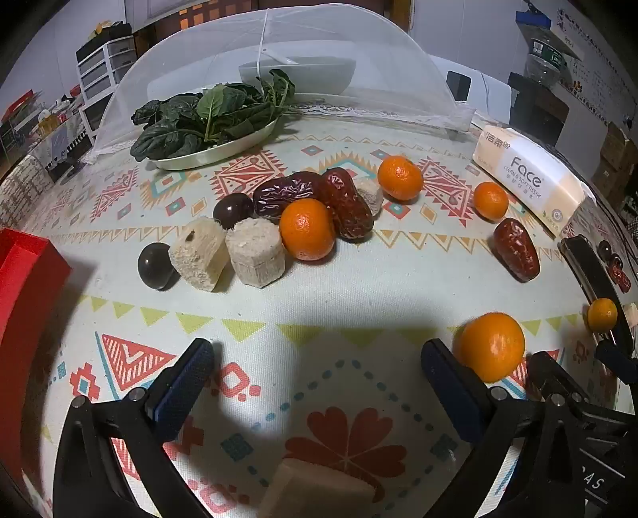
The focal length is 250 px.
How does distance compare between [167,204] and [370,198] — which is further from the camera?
[167,204]

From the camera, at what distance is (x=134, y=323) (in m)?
0.119

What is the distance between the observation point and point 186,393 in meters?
0.076

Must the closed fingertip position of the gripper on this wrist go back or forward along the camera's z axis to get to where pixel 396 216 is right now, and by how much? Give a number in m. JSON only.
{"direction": "forward", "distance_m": 0.041}

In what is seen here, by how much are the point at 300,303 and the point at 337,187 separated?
0.220 feet

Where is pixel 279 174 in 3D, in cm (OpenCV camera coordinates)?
(-3.4, -8.3, 20.4)

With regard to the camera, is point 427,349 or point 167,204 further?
point 167,204

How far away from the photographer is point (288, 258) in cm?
14.8

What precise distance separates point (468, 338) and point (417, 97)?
311 millimetres

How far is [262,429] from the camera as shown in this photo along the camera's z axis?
9.1cm

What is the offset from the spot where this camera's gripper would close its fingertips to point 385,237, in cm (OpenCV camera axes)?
(4.5, -5.6, 2.8)

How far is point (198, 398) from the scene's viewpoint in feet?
0.320

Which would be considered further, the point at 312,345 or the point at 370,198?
the point at 370,198

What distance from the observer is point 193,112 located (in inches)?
7.71

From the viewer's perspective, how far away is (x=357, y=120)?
0.287 metres

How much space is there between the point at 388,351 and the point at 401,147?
0.753ft

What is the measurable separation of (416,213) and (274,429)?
0.170 meters

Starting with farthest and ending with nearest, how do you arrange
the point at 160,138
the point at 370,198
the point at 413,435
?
the point at 160,138 → the point at 370,198 → the point at 413,435

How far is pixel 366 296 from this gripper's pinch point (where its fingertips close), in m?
0.033

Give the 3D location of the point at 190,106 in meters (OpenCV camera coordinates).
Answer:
(-0.138, -0.176, 0.194)

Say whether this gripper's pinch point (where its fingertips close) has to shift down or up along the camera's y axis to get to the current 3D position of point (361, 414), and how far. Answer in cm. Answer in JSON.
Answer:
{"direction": "down", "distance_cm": 3.1}

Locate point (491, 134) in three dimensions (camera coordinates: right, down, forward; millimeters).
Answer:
(191, -148, 190)

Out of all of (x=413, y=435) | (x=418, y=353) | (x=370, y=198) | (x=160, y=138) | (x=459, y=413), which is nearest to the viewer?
(x=459, y=413)

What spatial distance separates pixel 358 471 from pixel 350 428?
2.2 cm

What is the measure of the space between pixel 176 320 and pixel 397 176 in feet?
0.566

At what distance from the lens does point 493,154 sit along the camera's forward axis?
0.650ft

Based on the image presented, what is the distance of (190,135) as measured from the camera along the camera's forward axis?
0.666 ft
